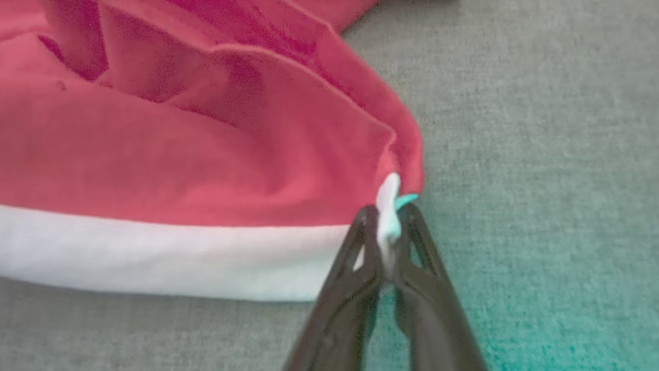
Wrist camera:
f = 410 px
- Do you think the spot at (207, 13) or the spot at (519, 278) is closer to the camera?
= spot at (519, 278)
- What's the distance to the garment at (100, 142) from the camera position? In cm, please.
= 11.1
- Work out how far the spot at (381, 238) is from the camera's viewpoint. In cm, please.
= 8.5
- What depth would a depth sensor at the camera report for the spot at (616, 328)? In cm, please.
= 8.4
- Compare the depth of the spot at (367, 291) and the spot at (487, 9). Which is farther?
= spot at (487, 9)
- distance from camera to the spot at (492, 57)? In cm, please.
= 12.3
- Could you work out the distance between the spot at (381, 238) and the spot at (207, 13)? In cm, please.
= 7.9
